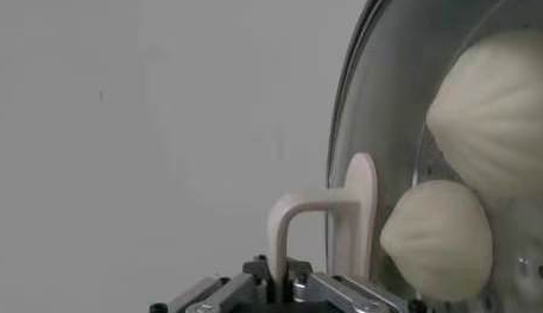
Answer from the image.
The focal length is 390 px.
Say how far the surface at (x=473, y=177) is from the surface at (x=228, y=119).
My estimate is 33.0cm.

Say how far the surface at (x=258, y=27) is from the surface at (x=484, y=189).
My estimate is 34.4cm.

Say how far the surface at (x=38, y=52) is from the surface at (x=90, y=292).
My estimate is 30.4cm.

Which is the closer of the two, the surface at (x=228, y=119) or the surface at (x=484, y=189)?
The surface at (x=484, y=189), I think.

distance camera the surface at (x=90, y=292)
That's 48.6cm.

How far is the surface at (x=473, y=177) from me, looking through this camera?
About 19.1cm.

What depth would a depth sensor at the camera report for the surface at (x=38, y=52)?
Roughly 46.2cm from the viewpoint.

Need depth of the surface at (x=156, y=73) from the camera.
47.0cm.

